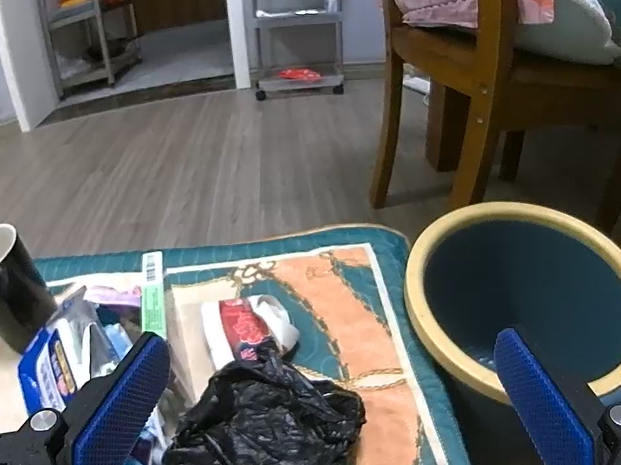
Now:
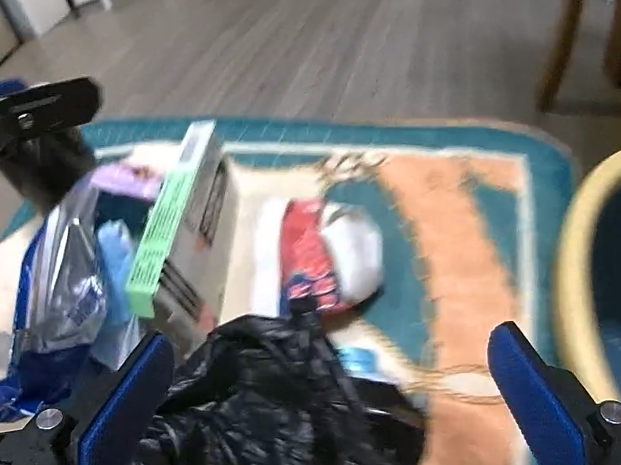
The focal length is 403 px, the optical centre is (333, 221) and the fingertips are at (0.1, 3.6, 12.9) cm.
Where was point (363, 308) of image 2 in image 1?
[290, 356]
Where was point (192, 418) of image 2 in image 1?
[219, 429]
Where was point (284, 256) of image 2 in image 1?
[229, 335]
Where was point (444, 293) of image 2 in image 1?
[338, 336]
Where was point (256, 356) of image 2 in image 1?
[244, 386]
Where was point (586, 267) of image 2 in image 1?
[425, 296]
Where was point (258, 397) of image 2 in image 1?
[252, 411]
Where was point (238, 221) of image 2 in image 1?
[182, 322]
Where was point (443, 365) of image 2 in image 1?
[352, 375]
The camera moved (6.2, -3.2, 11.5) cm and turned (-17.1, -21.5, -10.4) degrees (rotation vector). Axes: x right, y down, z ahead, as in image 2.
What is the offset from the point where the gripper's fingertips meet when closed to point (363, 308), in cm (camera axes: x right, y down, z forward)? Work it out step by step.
Same point in image 1: (290, 356)
Lens distortion: too large to triangulate
Depth ≈ 23.0 cm
Right of the camera = (x - centre x) × depth / focal length = (363 - 333) × 23.0 / 403 = 1.7 cm
Down from the camera = (y - centre y) × depth / focal length = (308 - 221) × 23.0 / 403 = 5.0 cm
From the fingertips = (right, down, depth) - fingertips = (1.7, 5.0, 23.0) - (0.1, 3.6, 12.9) = (1.6, 1.4, 10.1) cm
Between the fingers? no
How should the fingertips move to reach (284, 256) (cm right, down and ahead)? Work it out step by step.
Same point in image 1: (229, 335)
Lens distortion: too large to triangulate
Depth ≈ 24.2 cm
Right of the camera = (x - centre x) × depth / focal length = (284 - 333) × 24.2 / 403 = -2.9 cm
Down from the camera = (y - centre y) × depth / focal length = (256 - 221) × 24.2 / 403 = 2.1 cm
From the fingertips = (right, down, depth) - fingertips = (-2.9, 2.1, 24.2) - (0.1, 3.6, 12.9) = (-3.0, -1.5, 11.3) cm
Between the fingers? no
